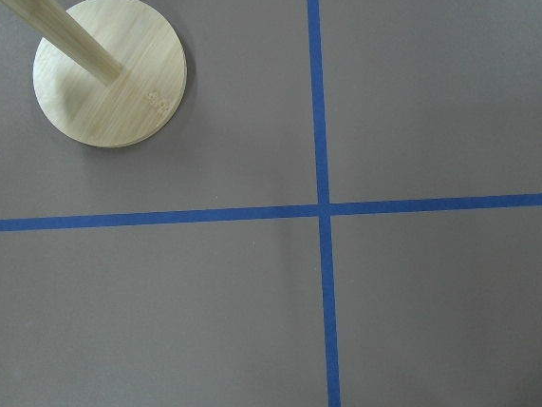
[request] What is the distance between the spot at (x=295, y=398) and the spot at (x=214, y=263), measured point to point in inches?
[reply] 5.1in.
[request] What is the distance between the spot at (x=437, y=328) and the spot at (x=429, y=384), measured point to point in inches?
[reply] 1.8in.
[request] What is the distance between the spot at (x=158, y=0) and the spot at (x=404, y=18), measured point to point in inches?
[reply] 8.3in.
[request] For this image, determine the depth of the spot at (x=214, y=263). (in inches)
[reply] 14.6in.
[request] Does the spot at (x=429, y=384) lie beyond 9in of the camera?
[reply] Yes.
[request] Tell me the distance from the viewpoint to the spot at (x=308, y=327). (in inches)
[reply] 14.4in.
[request] Let me know the depth of the spot at (x=404, y=18). (in inches)
[reply] 14.7in.
